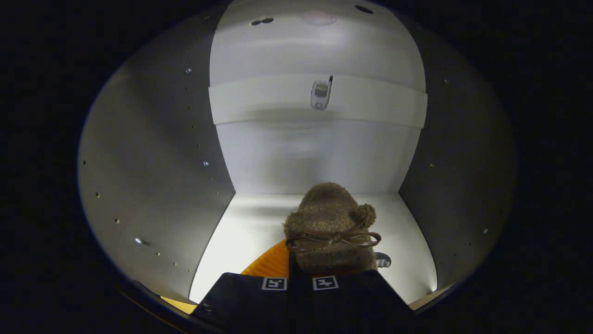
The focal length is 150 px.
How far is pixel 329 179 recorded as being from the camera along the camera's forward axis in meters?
0.263

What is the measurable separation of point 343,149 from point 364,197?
4.87 inches

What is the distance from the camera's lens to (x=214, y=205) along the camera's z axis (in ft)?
0.714

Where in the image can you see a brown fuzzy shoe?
(328, 224)

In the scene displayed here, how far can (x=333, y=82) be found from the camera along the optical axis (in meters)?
0.165

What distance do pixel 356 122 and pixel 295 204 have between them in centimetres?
18.6

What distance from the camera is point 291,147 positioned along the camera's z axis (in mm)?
228

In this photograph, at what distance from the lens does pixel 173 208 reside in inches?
5.05

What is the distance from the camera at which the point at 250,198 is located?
28.1 centimetres

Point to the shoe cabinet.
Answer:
(152, 176)

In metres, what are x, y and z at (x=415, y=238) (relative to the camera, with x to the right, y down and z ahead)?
(0.192, 0.125, 0.175)

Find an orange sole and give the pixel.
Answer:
(270, 265)

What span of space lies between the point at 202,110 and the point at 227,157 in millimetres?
104

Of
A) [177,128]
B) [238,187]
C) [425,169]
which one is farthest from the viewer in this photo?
[238,187]

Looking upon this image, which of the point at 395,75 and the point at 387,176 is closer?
the point at 395,75

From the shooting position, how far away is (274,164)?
0.816ft

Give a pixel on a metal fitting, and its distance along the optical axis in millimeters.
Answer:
[320,94], 177 millimeters

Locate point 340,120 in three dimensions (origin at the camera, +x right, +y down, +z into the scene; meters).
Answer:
(0.057, -0.085, 0.199)

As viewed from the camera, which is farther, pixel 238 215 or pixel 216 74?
pixel 238 215

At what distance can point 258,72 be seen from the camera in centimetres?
15.7

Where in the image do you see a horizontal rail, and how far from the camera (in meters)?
[260, 99], 0.183 meters
